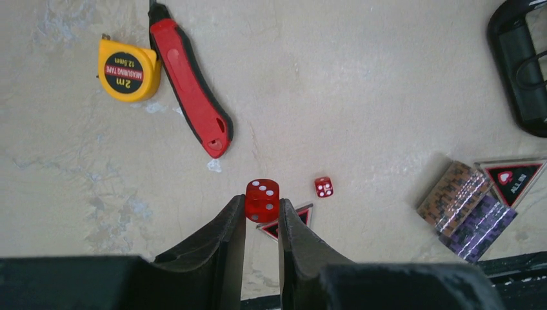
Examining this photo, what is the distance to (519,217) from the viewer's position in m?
0.31

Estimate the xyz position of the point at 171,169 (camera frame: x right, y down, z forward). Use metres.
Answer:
(-0.121, 0.015, 0.318)

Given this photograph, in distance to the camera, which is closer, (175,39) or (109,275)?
(109,275)

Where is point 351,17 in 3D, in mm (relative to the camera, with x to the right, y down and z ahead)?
(72, -134, 269)

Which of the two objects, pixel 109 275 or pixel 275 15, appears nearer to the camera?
pixel 109 275

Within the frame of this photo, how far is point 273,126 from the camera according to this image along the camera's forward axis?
29.9cm

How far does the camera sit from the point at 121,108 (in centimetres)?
30.4

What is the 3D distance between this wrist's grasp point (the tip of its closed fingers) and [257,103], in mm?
167

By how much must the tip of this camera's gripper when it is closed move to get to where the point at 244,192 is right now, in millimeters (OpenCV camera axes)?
(-30, 17, 171)

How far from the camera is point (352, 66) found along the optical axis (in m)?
0.28

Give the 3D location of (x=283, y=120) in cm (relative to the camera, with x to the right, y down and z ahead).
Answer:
(0.7, -3.8, 29.7)

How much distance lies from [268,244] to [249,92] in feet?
0.58

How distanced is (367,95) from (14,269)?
0.959 feet

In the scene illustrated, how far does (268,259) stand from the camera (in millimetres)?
336

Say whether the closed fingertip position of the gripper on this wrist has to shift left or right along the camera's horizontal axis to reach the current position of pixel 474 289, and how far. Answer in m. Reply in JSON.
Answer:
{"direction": "right", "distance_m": 0.031}

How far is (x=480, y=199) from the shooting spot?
271 millimetres

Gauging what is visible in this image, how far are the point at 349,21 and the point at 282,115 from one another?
113mm

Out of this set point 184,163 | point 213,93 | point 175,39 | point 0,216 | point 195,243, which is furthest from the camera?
point 0,216

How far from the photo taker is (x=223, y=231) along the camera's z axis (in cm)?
9.4

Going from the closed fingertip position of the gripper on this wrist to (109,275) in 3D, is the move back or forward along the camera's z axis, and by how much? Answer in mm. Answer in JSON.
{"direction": "back", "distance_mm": 116}

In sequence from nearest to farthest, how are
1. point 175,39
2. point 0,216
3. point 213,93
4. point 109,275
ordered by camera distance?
point 109,275 → point 175,39 → point 213,93 → point 0,216

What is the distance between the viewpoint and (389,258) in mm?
330

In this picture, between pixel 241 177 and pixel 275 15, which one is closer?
pixel 275 15

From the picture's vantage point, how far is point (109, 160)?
0.32 metres

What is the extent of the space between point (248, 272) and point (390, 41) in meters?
0.26

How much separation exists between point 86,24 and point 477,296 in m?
0.37

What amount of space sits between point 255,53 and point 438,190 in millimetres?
235
